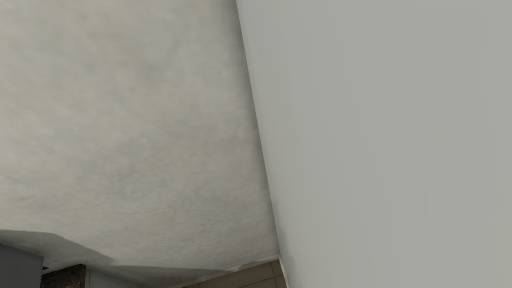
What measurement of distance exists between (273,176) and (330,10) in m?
0.477

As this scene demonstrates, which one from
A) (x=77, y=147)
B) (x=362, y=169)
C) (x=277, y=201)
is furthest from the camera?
(x=277, y=201)

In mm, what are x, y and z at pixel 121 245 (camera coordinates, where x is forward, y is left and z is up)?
(937, 424, -320)

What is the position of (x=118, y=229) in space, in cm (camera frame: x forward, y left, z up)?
(83.8, 38.7, -24.1)

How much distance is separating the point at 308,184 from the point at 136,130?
39.5cm

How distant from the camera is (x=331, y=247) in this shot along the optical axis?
0.208 m

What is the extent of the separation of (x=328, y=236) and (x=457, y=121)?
0.545 ft

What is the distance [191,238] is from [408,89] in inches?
41.91

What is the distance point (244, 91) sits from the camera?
0.516 meters

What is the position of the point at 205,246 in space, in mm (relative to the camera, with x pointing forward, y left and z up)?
(1153, 196, -397)

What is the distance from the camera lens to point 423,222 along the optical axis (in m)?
0.079

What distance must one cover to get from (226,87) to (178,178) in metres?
0.295

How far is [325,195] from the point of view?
18.3 cm

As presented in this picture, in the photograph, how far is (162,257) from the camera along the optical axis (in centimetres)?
113.2

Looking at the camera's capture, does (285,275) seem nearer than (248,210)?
No

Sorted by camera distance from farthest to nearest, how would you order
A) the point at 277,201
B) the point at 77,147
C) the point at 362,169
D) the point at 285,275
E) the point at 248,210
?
the point at 285,275, the point at 248,210, the point at 277,201, the point at 77,147, the point at 362,169

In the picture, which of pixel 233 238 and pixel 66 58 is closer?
pixel 66 58

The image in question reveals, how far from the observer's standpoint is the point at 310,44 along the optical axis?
0.433 feet

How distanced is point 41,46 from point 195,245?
2.957 feet

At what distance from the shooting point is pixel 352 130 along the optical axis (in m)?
0.111

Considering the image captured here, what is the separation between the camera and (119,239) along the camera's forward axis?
0.895 m

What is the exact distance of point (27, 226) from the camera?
27.63 inches

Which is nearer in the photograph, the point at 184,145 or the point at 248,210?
the point at 184,145
